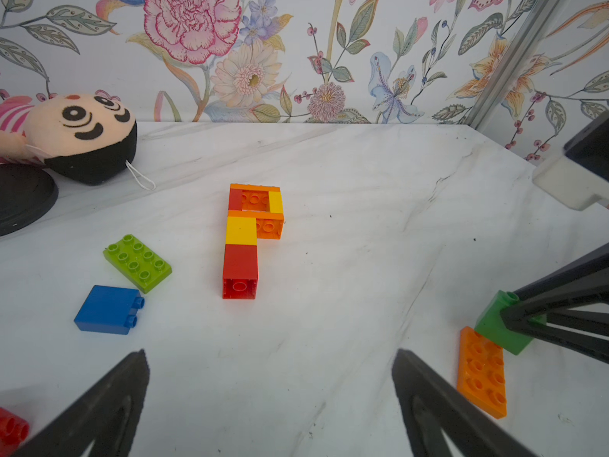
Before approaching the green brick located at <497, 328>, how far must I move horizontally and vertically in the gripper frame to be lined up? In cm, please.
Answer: 17.8 centimetres to the right and 7.6 centimetres down.
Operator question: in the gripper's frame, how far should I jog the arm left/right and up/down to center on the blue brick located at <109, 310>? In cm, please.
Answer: 13.2 centimetres to the left and 6.9 centimetres down.
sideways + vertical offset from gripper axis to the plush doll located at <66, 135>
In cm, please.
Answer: 21.8 centimetres to the left and 3.9 centimetres up.
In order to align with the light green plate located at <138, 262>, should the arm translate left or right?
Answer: Left.
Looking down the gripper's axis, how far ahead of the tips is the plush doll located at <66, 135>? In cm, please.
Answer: About 22.1 centimetres.
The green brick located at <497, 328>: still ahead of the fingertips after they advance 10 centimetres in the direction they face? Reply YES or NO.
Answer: NO.
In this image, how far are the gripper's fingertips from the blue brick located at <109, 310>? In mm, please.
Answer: About 177 millimetres.
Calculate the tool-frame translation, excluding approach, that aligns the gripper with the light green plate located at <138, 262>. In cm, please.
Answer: 12.8 centimetres to the left and 5.8 centimetres down.
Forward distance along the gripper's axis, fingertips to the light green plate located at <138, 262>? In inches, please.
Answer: About 5.6 inches.
